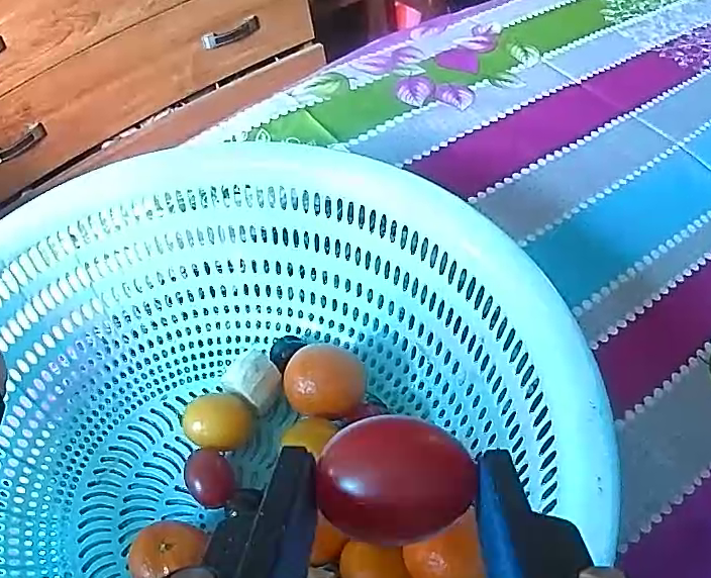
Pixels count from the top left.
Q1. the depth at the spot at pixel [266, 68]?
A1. The depth is 1.146m.

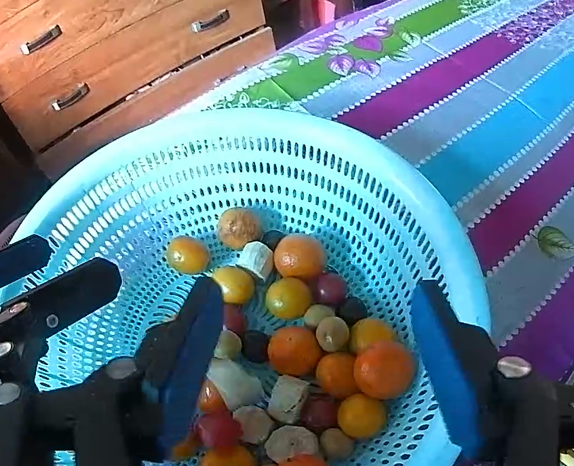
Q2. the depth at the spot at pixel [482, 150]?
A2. The depth is 0.420m.

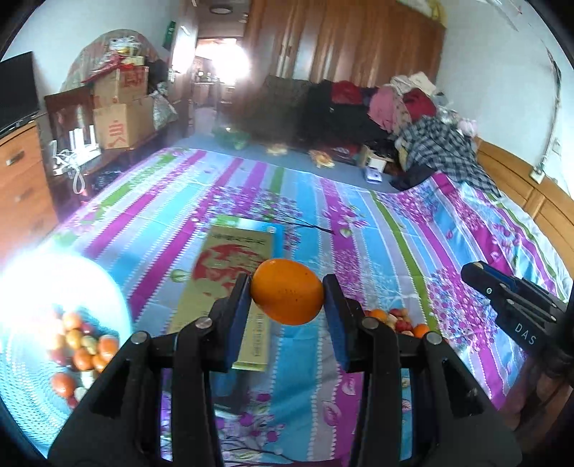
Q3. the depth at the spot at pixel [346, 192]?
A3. The depth is 0.941m.

